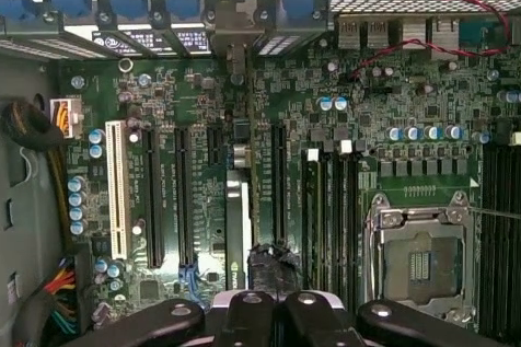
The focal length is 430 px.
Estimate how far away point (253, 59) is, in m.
0.276
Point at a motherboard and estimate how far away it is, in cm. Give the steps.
Pixel: (201, 165)
Edges: (68, 166), (482, 171)
Apparent size = sqrt((482 - 68)^2 + (171 - 166)^2) = 414 px
True size ≈ 27.3 cm
Distance from the camera = focal length * true size / apparent size = 430 * 27.3 / 414 = 28.4 cm
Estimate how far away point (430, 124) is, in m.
0.286
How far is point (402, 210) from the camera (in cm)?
28.6
